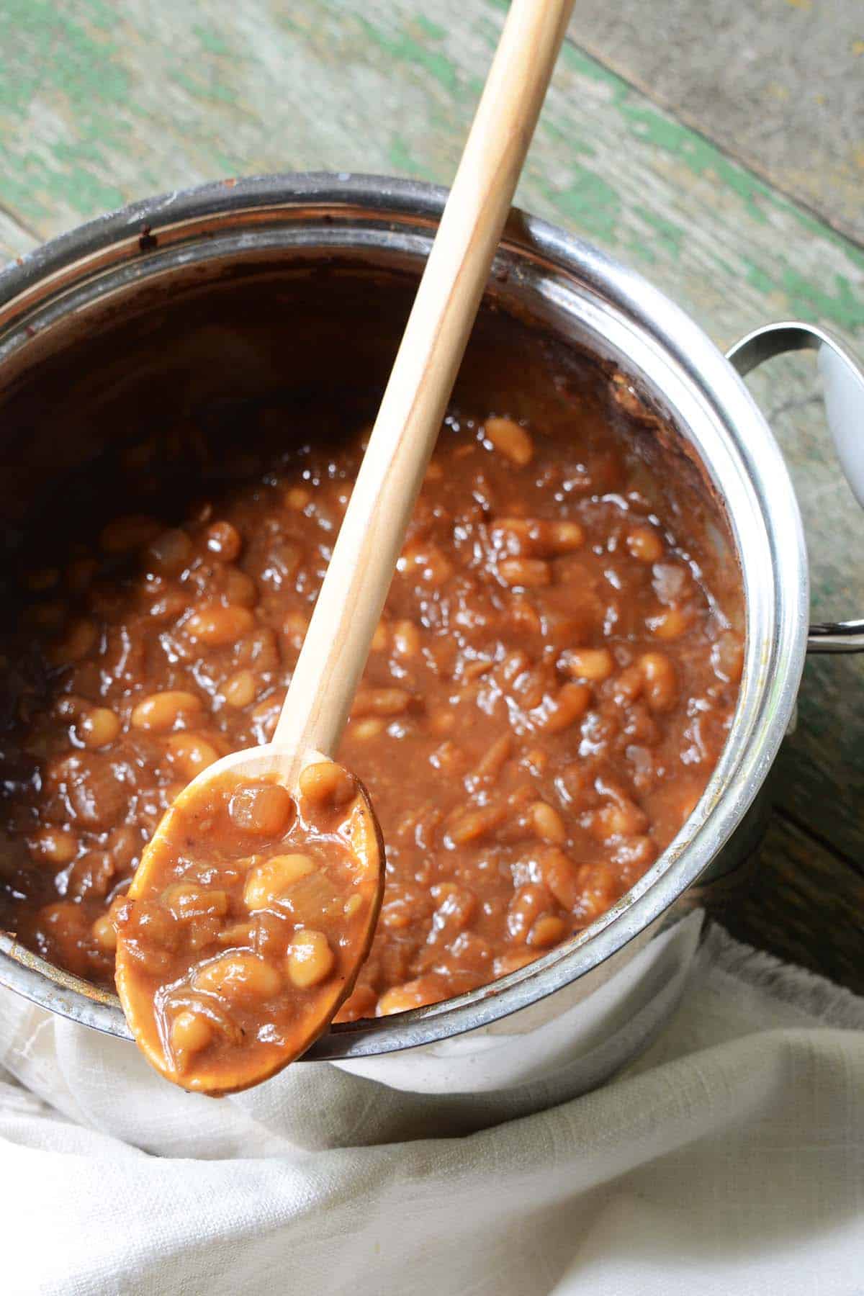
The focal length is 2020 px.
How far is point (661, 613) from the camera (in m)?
0.485
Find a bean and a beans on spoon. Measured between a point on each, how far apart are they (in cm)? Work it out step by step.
Bean: pixel (238, 978), depth ≈ 37.8 cm
Beans on spoon: pixel (249, 923), depth ≈ 38.5 cm
Offset across the image ≈ 0.9 cm
Depth offset = 38.5 - 37.8 = 0.7 cm
Total distance = √(offset across the image² + depth offset²) = √(0.9² + 0.7²) = 1.1 cm
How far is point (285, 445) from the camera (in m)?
0.517
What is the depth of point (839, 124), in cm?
54.5
